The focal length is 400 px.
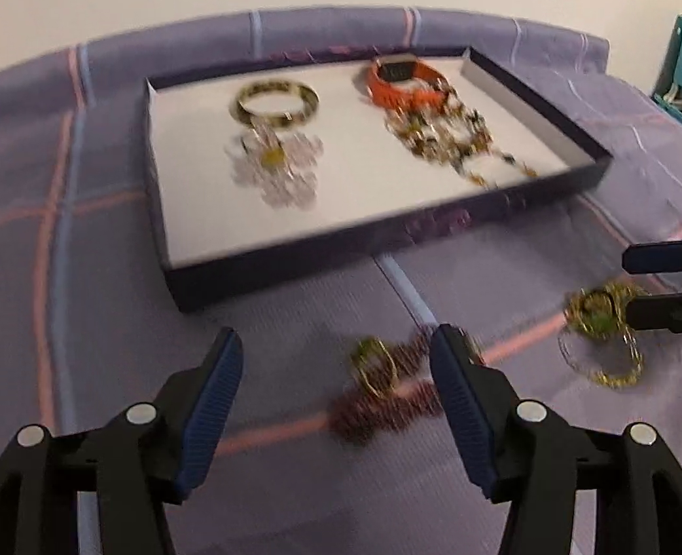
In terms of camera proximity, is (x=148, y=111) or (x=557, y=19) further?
(x=557, y=19)

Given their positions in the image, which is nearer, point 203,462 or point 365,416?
point 203,462

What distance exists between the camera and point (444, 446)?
0.144 metres

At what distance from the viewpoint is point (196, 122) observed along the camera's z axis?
0.254 metres

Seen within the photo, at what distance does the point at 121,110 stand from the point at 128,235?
0.138m

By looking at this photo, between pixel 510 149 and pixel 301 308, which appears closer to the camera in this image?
pixel 301 308

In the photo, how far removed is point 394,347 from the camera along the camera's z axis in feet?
0.555

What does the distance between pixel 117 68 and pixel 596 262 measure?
40.0cm

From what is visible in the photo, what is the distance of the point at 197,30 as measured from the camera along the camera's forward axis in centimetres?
29.2

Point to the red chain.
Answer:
(385, 400)

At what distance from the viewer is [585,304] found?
18.8 cm

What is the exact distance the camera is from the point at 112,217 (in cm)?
19.6

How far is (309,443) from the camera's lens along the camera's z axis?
141 mm

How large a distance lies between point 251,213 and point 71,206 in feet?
0.373

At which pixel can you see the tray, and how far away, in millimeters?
(540, 198), 224 millimeters

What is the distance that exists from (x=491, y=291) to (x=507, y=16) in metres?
0.433

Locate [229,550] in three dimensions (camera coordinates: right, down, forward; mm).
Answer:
(-37, 95, 111)

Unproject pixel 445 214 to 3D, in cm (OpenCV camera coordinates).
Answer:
(5.1, -3.0, 19.1)

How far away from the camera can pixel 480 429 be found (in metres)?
0.077
